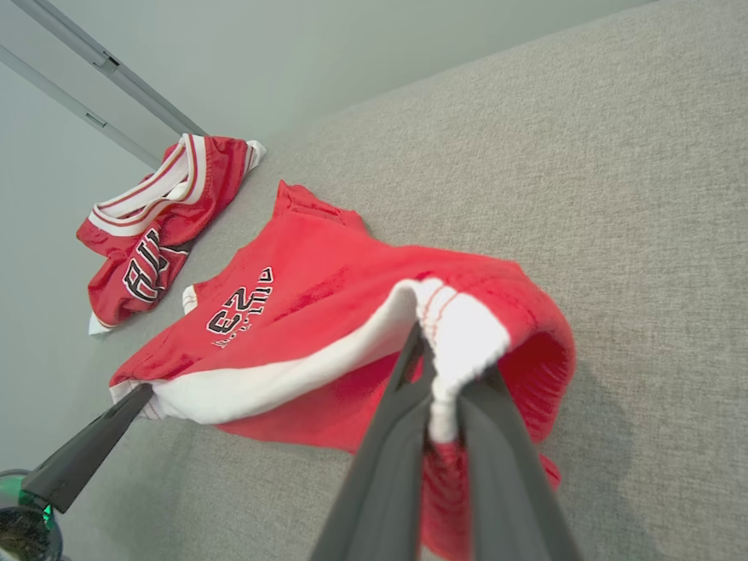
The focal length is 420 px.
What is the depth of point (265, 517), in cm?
21.8
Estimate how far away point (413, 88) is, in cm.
36.3
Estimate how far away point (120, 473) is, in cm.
31.9
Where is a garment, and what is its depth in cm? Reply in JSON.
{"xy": [140, 228], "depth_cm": 41.4}
